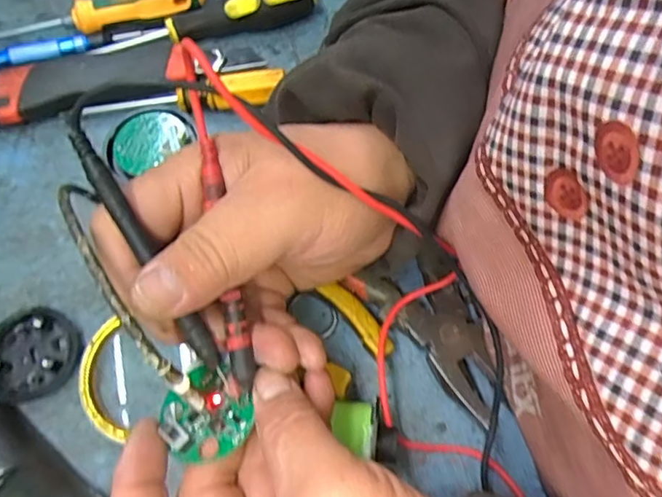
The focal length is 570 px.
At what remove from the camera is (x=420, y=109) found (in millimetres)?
232

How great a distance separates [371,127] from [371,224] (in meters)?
0.045

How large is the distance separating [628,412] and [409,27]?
0.193m

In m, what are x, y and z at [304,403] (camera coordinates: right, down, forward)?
(-0.010, 0.059, 0.222)

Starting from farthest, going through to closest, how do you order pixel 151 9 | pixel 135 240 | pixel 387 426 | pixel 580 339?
pixel 151 9, pixel 387 426, pixel 135 240, pixel 580 339

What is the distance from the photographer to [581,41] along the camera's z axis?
0.509 feet

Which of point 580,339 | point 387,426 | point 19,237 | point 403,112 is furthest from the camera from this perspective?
point 19,237

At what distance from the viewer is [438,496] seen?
0.276 m

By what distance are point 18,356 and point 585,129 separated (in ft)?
0.967

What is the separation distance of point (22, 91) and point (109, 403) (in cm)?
20.2

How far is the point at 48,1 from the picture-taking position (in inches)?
16.06

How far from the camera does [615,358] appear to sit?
0.560 feet

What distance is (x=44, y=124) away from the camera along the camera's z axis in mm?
361

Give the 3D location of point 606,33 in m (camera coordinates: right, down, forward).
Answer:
(0.074, -0.058, 0.147)

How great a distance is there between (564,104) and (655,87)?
0.032 metres

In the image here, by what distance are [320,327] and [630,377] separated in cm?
17.0

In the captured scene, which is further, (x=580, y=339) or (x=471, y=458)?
(x=471, y=458)

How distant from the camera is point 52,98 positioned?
35.4 centimetres

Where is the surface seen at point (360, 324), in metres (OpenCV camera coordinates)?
(0.015, 0.038, 0.285)

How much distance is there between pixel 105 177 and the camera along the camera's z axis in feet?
0.654

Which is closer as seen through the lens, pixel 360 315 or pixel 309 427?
pixel 309 427

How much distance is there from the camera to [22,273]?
328 millimetres

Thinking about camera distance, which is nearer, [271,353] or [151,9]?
[271,353]
